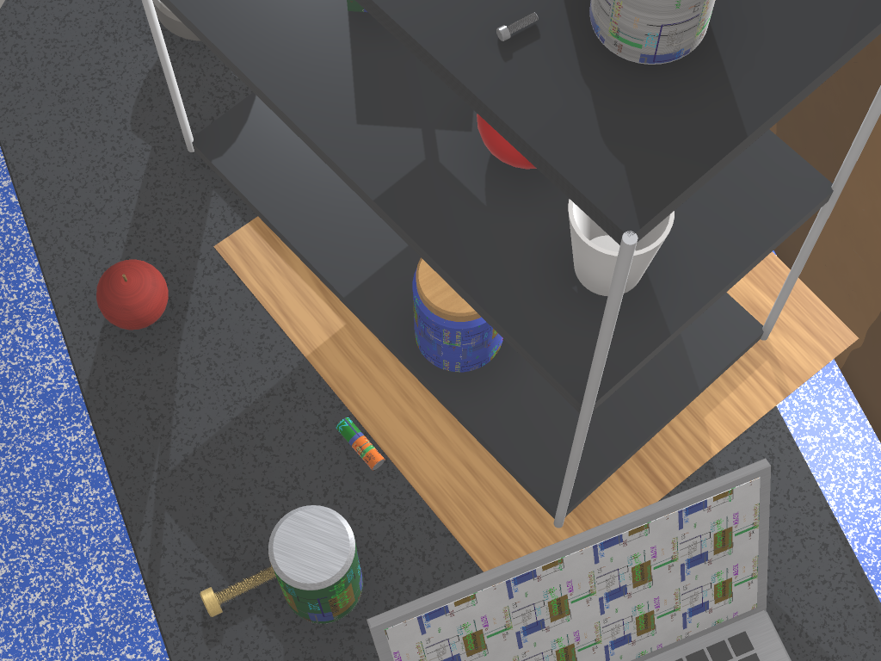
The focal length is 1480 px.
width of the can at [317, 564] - 0.062 m
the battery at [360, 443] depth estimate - 1.265 m
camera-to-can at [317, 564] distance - 1.113 m
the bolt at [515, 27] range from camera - 0.816 m
